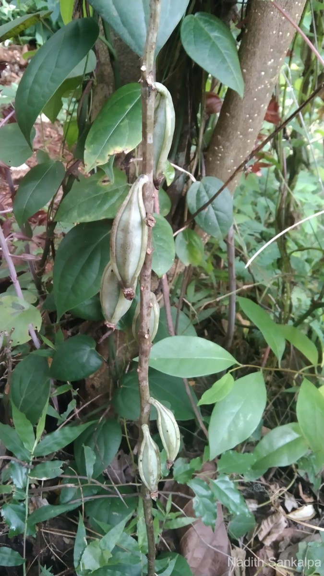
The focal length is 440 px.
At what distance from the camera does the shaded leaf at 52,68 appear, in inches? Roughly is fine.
13 inches
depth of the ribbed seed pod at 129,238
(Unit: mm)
230 millimetres
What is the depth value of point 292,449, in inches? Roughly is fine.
18 inches
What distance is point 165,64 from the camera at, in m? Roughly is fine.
0.44 metres
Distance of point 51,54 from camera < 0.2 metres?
nope
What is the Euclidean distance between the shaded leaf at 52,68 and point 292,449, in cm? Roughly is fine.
42 centimetres
